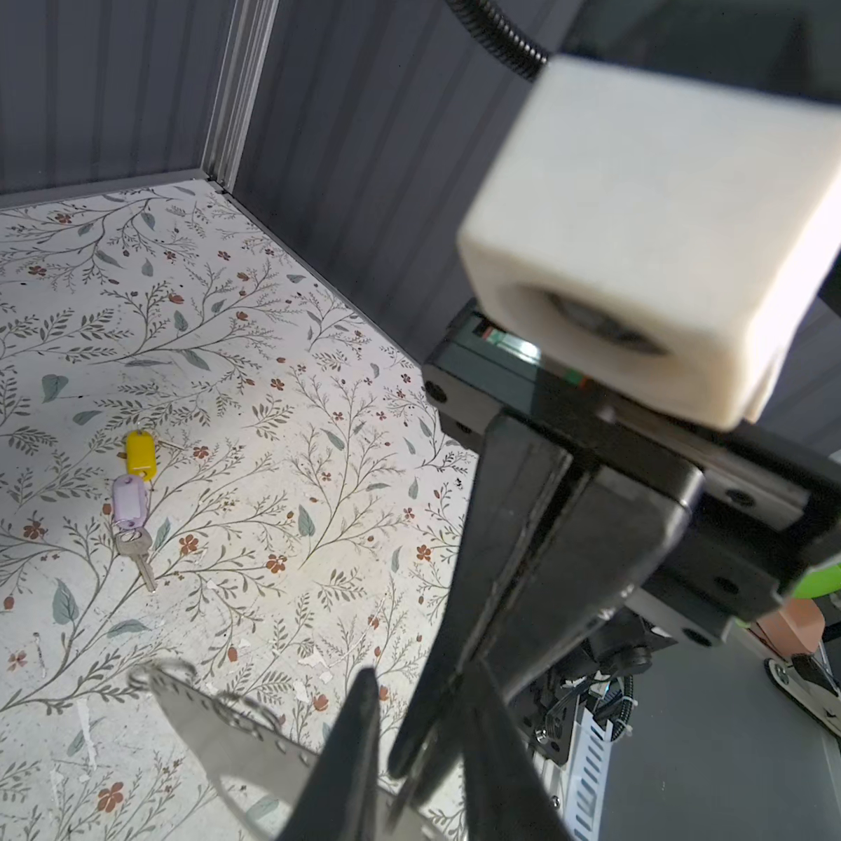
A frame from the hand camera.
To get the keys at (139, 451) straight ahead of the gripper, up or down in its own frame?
down

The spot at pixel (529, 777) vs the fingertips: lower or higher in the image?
lower

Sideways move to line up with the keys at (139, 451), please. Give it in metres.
0.251 metres left

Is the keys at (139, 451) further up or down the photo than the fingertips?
up

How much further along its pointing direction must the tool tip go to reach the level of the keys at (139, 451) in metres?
0.303 metres

